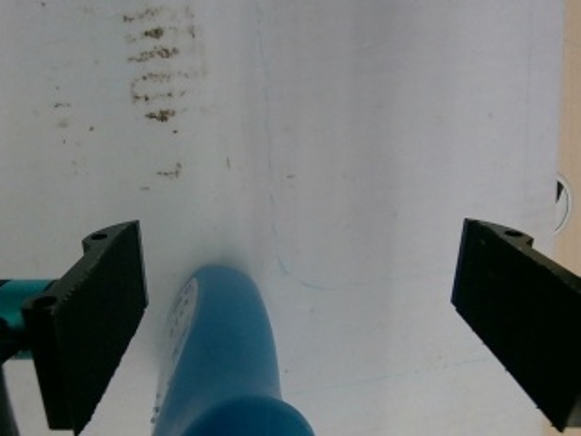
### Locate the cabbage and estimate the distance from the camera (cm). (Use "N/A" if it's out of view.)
N/A

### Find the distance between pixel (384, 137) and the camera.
25.7 cm

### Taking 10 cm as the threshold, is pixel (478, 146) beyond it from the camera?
Yep

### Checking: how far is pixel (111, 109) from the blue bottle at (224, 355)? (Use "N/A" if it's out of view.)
15.9 cm

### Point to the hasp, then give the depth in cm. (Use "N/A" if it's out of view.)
N/A

